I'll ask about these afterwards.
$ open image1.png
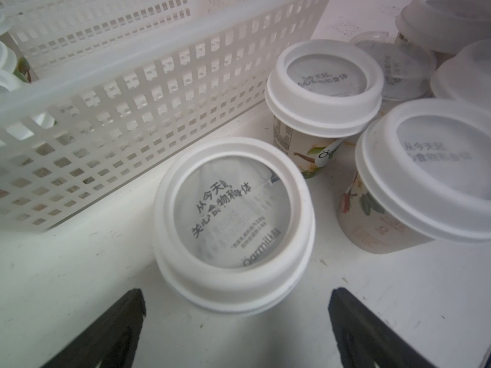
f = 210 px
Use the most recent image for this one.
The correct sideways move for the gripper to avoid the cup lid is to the left.
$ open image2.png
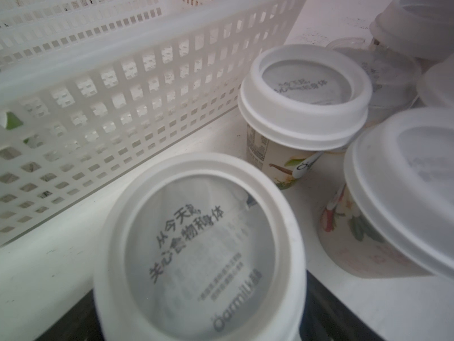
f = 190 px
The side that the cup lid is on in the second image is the right.
